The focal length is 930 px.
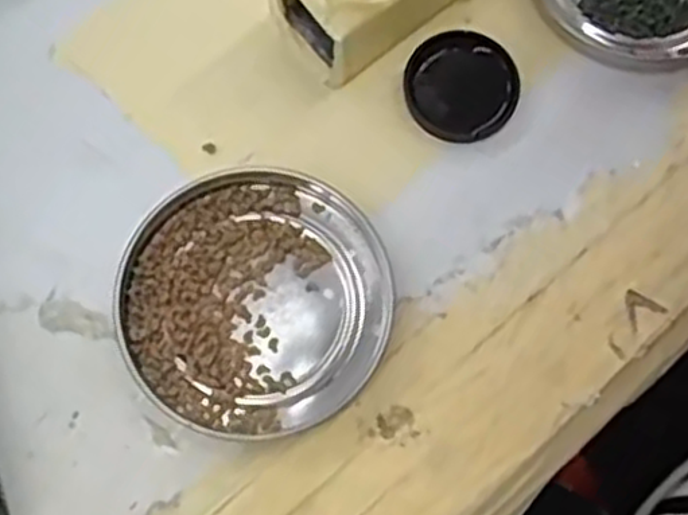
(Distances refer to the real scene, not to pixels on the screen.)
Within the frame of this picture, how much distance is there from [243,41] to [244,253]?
0.071 m

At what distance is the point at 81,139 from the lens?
0.294 m

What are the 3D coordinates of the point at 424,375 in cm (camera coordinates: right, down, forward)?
(2.4, 3.5, 27.6)

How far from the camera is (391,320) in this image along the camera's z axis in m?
0.280

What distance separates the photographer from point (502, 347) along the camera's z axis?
0.278m

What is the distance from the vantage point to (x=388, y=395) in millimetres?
275

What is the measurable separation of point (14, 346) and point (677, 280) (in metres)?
0.201

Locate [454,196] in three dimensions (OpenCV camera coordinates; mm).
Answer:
(35, -19, 291)

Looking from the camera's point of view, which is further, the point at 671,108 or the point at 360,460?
the point at 671,108

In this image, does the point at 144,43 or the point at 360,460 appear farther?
the point at 144,43

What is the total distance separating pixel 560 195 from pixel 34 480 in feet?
0.587

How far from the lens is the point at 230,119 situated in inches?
11.65

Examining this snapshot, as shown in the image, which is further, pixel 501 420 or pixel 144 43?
pixel 144 43

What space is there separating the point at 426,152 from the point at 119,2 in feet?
0.369

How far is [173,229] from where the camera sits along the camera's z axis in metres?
0.283

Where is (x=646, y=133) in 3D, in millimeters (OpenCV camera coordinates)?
(97, -40, 296)

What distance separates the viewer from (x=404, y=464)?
0.884ft

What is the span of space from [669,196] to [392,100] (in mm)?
93

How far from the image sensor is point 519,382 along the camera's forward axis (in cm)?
27.5

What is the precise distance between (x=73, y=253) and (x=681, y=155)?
0.632ft

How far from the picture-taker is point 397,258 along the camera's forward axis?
28.5 cm
